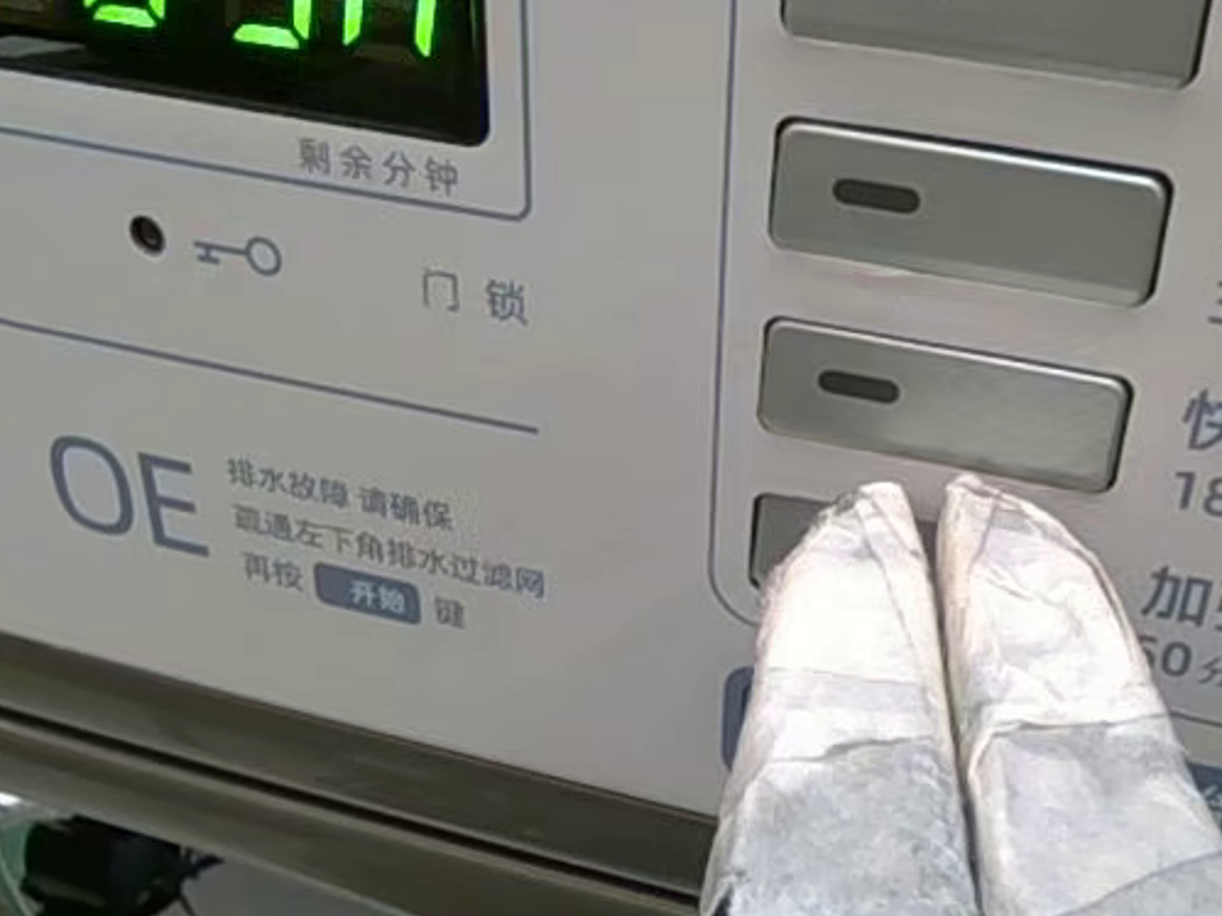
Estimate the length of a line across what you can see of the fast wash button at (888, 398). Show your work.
Physical size ≈ 2.9 cm
Opposite edges: (759, 376), (1124, 439)
Size in pixels = √((1124 − 759)² + (439 − 376)²) = 370 px
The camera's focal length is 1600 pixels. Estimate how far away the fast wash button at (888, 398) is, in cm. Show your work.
Distance = focal length × physical size / size in pixels = 1600 × 2.9 / 370 = 12.5 cm
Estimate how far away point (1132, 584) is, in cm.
12.9
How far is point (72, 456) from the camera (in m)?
0.154
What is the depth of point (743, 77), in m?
0.114
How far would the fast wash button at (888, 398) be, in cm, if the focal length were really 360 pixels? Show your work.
Distance = focal length × physical size / size in pixels = 360 × 2.9 / 370 = 2.8 cm
